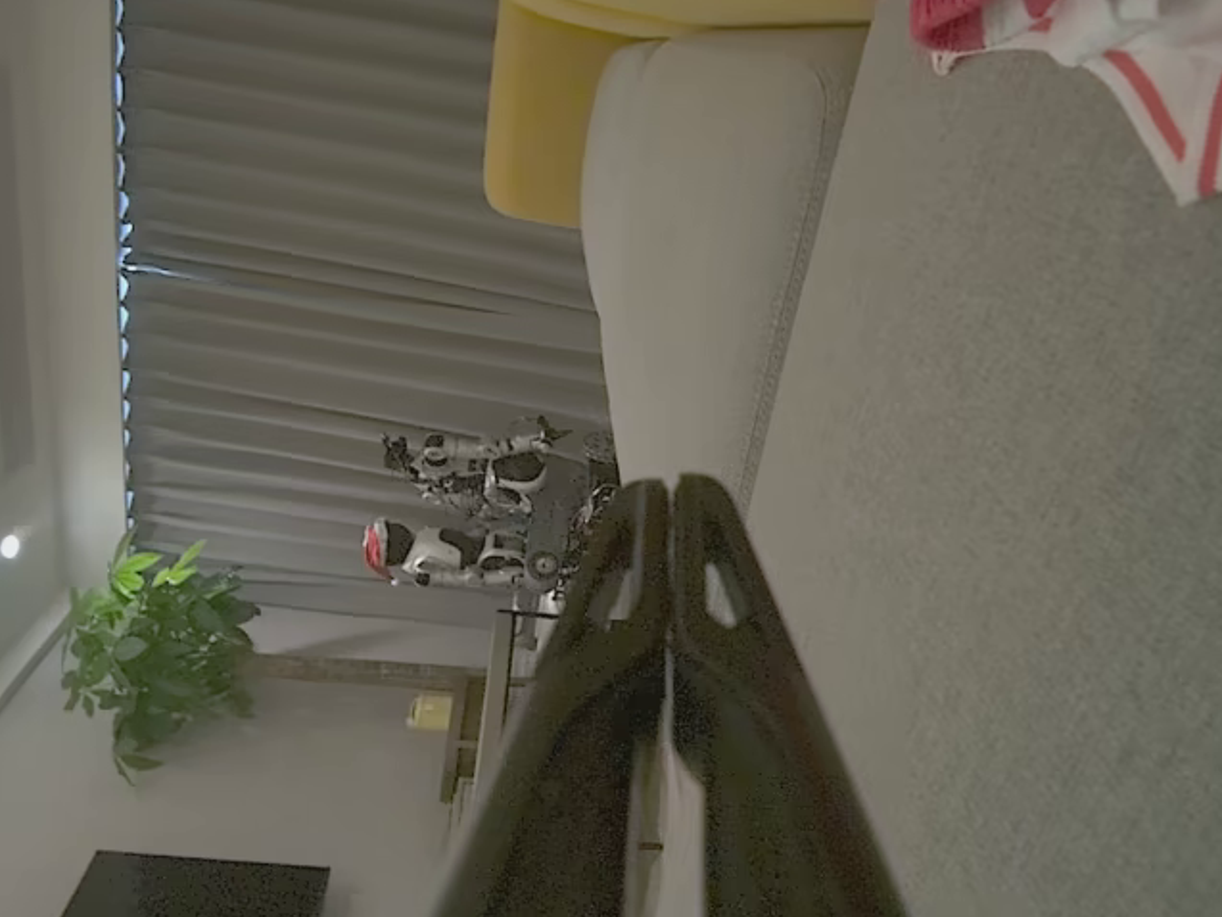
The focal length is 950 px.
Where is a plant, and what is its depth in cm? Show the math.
Pixel: (152, 628)
Edges: (84, 712), (237, 584)
Size in the image = sqrt((237 - 84)**2 + (712 - 584)**2) = 199 px
True size ~ 69.8 cm
Depth = focal length * true size / size in the image = 950 * 69.8 / 199 = 333.2 cm
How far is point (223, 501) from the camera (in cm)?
413.9
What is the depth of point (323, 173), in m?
3.667
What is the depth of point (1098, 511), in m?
0.194
